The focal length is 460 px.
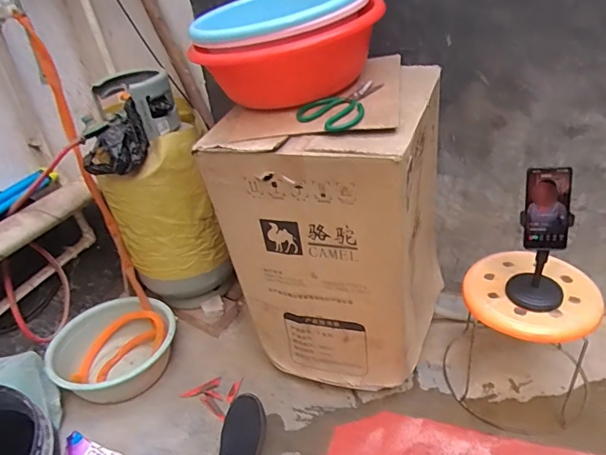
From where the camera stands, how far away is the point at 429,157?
1076 mm

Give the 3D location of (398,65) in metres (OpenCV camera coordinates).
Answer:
(0.213, -0.359, 1.035)

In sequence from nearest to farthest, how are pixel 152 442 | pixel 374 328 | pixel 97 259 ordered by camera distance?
pixel 374 328, pixel 152 442, pixel 97 259

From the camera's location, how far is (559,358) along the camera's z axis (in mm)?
1179

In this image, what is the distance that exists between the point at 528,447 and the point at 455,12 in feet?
3.21

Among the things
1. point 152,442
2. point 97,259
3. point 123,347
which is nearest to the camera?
point 152,442

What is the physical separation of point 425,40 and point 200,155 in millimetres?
614

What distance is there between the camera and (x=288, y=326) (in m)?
1.12

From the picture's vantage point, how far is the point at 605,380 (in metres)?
1.15

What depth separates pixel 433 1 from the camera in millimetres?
1064

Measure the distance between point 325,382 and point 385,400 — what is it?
155 mm

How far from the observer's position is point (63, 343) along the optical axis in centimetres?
128.5

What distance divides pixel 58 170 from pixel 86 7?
0.49m

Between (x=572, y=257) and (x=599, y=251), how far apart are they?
63 mm

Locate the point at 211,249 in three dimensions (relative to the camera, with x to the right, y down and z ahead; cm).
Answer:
(-26.5, 6.3, 134.8)

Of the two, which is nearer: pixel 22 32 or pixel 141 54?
pixel 22 32

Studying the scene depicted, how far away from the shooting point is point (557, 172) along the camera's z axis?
0.88 meters

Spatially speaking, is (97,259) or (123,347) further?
(97,259)

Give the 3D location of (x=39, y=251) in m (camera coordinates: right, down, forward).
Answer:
(-0.692, 0.063, 1.219)

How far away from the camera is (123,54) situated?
4.536 feet

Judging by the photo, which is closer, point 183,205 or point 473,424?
point 473,424

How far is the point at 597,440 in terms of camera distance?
3.365 ft

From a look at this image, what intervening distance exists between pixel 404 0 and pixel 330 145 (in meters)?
0.51
